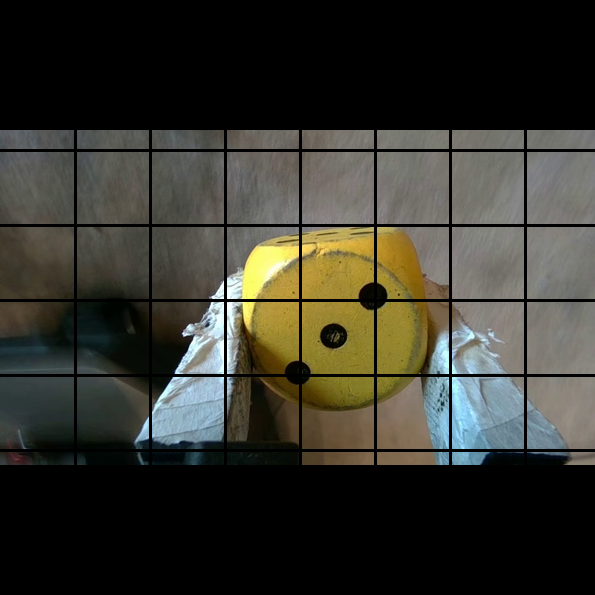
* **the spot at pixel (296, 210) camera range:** 537 mm
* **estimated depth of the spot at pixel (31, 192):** 543 mm
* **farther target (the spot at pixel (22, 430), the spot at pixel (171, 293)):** The spot at pixel (171, 293)
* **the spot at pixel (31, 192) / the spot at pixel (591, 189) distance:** 892 mm
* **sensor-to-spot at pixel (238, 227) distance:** 548 mm
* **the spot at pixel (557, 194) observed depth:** 517 mm
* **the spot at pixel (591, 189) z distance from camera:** 514 mm
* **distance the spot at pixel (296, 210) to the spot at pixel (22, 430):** 448 mm
